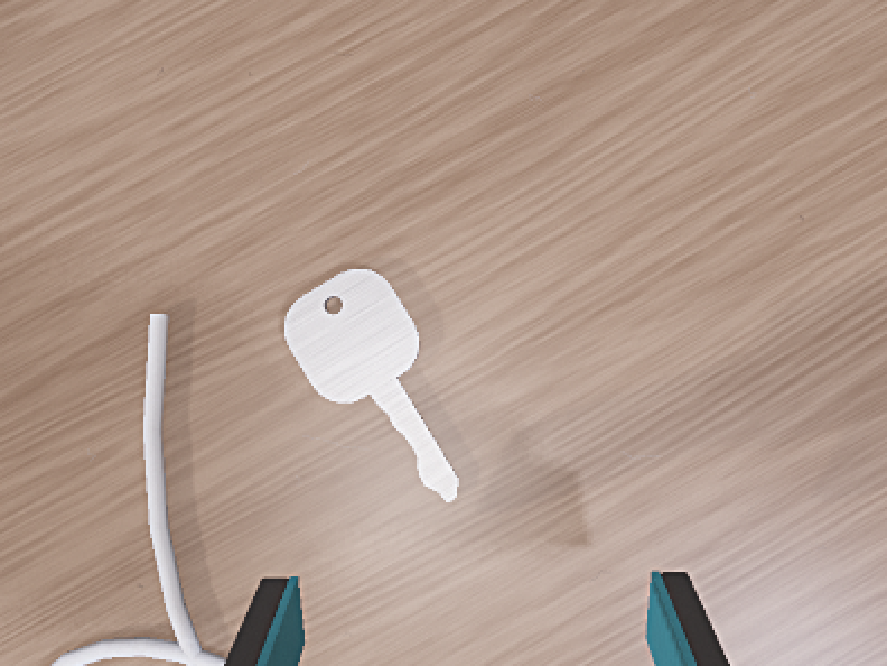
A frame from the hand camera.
For alignment with the key, would you move the gripper left or right?
A) left B) right
A) left

how far left or right do the fingers have to go to be in line with the point at x=811, y=445
A) left: 74 mm B) right: 74 mm
B) right: 74 mm

How far forward along the tool axis does the key sit relative to the gripper's fingertips?
A) 6 mm B) 35 mm C) 11 mm D) 20 mm
B) 35 mm

Quick one: in the hand's frame, is the key up or down from the tool line, and how far?
A) down: 35 mm B) up: 35 mm
B) up: 35 mm

